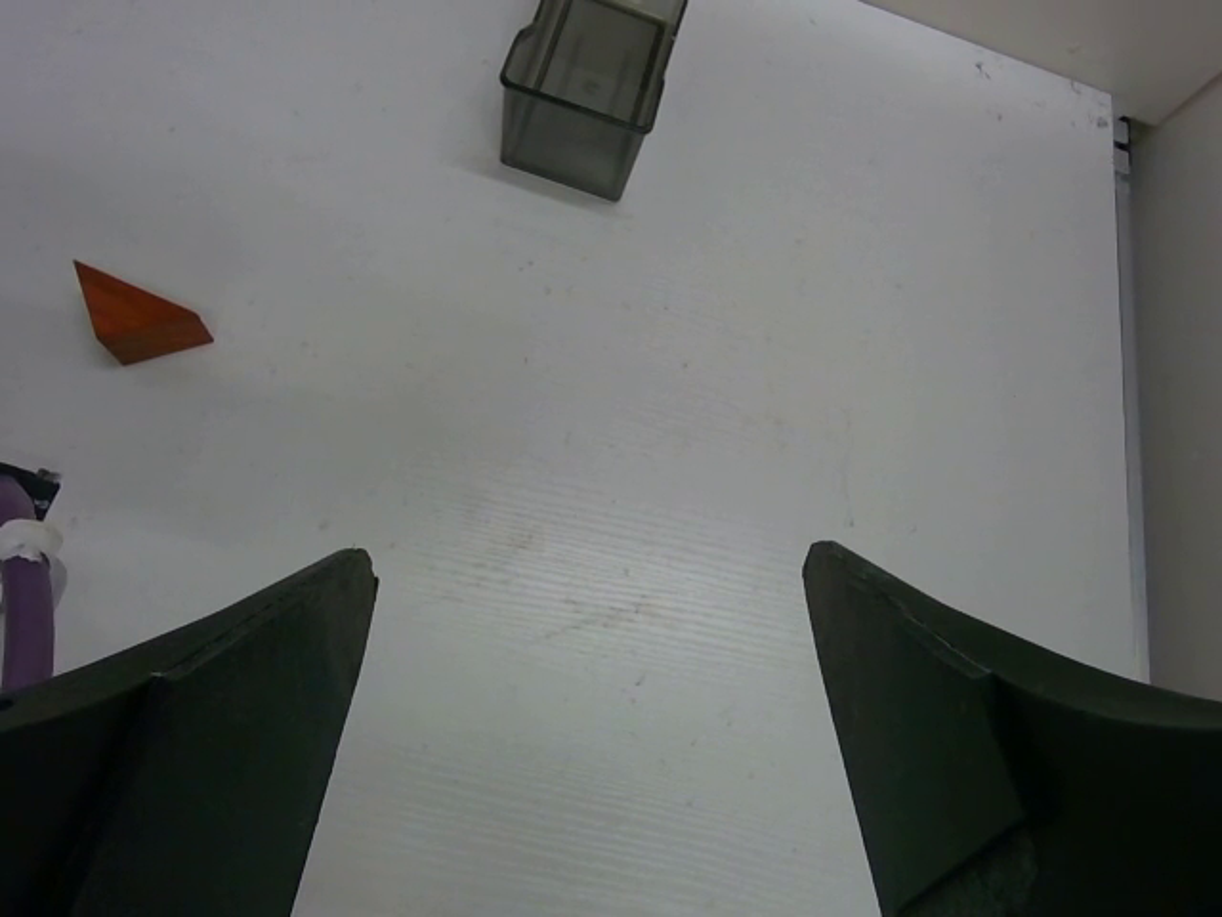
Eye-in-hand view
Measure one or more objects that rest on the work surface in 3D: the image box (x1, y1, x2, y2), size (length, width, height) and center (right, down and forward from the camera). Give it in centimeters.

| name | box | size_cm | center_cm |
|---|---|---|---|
| orange triangular block | [74, 262, 214, 365] | [5.6, 3.0, 2.9] | [-21.8, -5.9, 34.6] |

